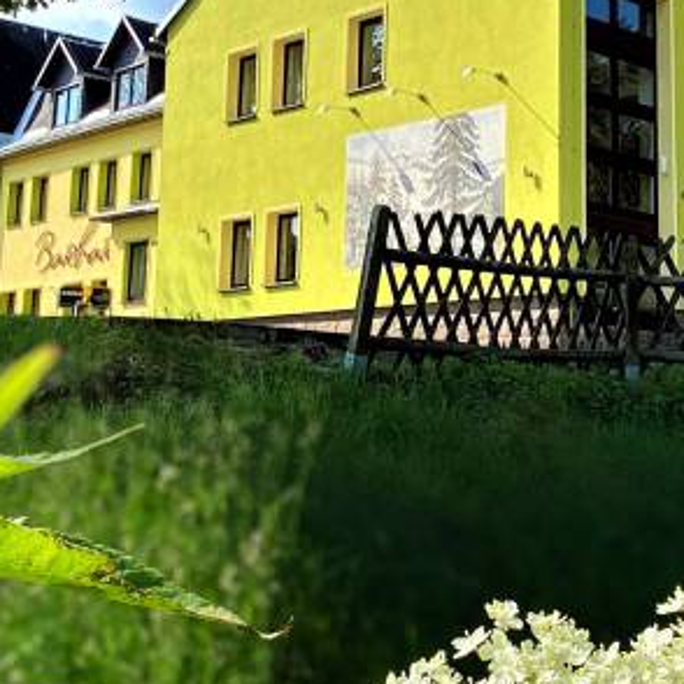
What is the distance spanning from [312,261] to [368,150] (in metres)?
2.02

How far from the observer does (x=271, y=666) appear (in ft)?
13.5

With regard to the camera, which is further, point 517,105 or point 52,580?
point 517,105

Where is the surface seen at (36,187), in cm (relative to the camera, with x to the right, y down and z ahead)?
(-776, -393, 3336)

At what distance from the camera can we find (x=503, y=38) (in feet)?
60.7

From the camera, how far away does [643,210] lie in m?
19.1

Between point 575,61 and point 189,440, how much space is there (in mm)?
13189

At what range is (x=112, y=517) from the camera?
5.18 m

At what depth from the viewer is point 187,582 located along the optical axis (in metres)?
4.44

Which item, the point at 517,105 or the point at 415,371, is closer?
the point at 415,371

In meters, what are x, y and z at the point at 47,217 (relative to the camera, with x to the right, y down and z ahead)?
(-7.31, -3.09, 32.64)

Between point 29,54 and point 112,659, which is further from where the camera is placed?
point 29,54

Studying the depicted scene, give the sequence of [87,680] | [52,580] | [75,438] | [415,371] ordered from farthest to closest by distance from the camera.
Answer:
1. [415,371]
2. [75,438]
3. [87,680]
4. [52,580]

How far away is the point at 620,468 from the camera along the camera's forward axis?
6925mm

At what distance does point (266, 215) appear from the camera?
21954 mm

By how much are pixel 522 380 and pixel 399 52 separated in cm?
1167

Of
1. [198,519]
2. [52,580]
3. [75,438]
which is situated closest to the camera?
[52,580]

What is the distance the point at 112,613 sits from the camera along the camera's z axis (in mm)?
4337

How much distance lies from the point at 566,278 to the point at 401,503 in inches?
286

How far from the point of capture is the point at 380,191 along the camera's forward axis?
778 inches

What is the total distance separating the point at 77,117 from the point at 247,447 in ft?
92.2

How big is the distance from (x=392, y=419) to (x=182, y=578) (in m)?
2.99

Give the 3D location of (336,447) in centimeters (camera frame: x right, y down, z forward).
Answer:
(-3, 51, 622)
